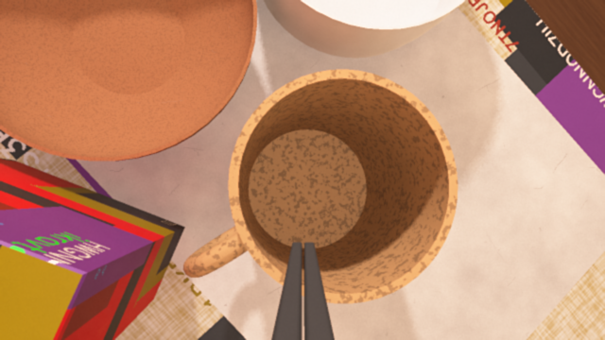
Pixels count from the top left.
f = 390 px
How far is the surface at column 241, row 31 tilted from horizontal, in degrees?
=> approximately 51 degrees
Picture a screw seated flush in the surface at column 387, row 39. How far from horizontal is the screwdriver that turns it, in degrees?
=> approximately 2 degrees
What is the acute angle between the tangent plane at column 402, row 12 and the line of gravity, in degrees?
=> approximately 90 degrees
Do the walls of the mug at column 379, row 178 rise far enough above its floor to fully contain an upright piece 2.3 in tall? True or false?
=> true
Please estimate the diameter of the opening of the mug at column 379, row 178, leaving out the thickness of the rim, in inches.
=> approximately 3.6 in
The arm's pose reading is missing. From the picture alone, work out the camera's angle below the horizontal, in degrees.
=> approximately 82 degrees
